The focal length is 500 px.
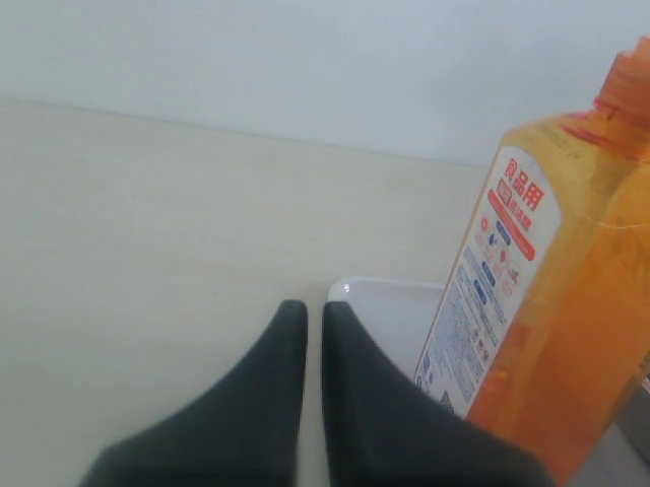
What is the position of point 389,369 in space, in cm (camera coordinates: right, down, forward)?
(1.1, 2.5, 8.6)

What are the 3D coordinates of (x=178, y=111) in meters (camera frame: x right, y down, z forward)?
(-0.200, -0.152, 0.693)

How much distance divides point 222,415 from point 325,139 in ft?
2.121

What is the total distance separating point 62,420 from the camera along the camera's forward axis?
292mm

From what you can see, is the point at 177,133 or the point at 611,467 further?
the point at 177,133

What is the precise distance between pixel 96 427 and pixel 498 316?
0.233 meters

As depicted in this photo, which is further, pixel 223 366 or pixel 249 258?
pixel 249 258

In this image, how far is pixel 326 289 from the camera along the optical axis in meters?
0.425

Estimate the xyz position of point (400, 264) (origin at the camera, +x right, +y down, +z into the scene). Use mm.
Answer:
(73, 41, 470)

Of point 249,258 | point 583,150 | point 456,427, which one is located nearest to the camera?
point 456,427

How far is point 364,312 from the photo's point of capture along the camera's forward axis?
0.405 meters

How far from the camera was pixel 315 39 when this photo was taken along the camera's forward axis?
62.2cm

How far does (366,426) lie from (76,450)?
27.5 cm

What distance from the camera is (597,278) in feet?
0.586

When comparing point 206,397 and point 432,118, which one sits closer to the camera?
point 206,397

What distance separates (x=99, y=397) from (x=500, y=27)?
56.5 centimetres

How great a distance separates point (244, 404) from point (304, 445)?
260 millimetres

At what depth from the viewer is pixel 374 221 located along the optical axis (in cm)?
53.3

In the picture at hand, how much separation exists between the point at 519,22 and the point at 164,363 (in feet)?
1.765

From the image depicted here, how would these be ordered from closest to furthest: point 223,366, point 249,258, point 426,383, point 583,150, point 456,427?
point 456,427
point 583,150
point 426,383
point 223,366
point 249,258

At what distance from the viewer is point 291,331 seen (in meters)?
0.098

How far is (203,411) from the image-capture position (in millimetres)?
68

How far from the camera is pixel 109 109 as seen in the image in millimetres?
698
